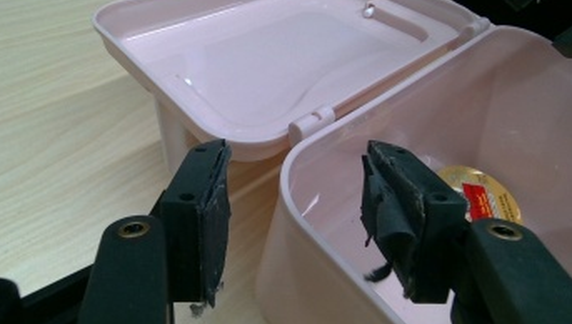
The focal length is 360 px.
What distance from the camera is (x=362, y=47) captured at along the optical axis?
0.257 meters

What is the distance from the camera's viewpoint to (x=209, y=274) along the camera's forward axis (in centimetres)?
8.0

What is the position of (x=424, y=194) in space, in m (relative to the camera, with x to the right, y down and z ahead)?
(0.029, 0.007, 0.079)

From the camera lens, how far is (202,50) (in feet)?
0.766

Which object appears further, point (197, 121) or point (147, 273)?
point (197, 121)

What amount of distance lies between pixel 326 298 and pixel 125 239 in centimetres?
9.6

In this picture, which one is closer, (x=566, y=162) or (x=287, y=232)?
(x=287, y=232)

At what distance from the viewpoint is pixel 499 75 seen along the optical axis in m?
0.254

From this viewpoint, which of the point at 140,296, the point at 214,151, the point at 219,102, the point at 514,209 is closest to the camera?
the point at 140,296

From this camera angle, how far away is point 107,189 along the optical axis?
0.255m

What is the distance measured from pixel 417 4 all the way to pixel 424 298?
25.6 cm

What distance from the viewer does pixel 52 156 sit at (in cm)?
26.2

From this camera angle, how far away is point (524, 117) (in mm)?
258

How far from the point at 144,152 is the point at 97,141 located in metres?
0.038

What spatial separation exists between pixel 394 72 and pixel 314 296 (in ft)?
0.414

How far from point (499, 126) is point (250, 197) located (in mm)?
190

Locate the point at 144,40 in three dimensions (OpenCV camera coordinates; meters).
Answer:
(-0.093, -0.080, 0.231)

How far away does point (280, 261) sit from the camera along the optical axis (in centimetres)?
16.4

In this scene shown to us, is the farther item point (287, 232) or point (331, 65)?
point (331, 65)

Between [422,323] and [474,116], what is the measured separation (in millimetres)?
151

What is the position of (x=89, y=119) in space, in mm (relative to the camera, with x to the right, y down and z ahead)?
(-162, -35, 288)

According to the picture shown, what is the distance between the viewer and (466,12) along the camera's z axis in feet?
0.820

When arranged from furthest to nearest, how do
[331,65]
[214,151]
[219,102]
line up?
[331,65], [219,102], [214,151]
